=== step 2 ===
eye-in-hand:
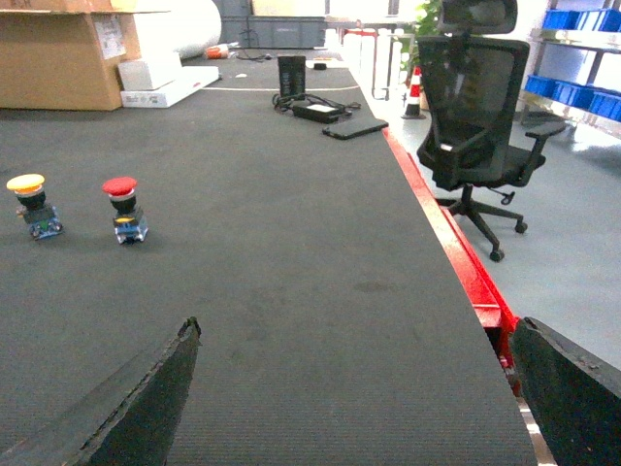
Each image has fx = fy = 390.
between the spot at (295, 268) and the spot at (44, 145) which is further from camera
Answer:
The spot at (44, 145)
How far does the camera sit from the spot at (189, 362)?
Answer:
Approximately 94 millimetres
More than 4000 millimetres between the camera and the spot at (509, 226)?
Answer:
Nope
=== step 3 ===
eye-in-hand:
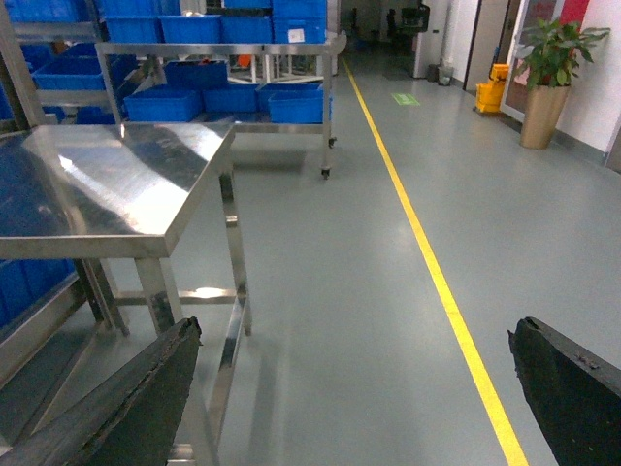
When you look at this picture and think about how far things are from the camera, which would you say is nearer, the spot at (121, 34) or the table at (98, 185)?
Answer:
The table at (98, 185)
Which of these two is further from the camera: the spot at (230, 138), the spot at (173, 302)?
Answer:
The spot at (230, 138)
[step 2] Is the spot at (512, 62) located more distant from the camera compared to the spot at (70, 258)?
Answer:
Yep
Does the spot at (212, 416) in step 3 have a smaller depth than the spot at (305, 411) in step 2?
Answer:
Nope
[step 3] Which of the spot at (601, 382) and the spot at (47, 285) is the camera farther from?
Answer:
The spot at (47, 285)
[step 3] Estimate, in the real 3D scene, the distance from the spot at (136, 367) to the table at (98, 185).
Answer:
Approximately 751 millimetres
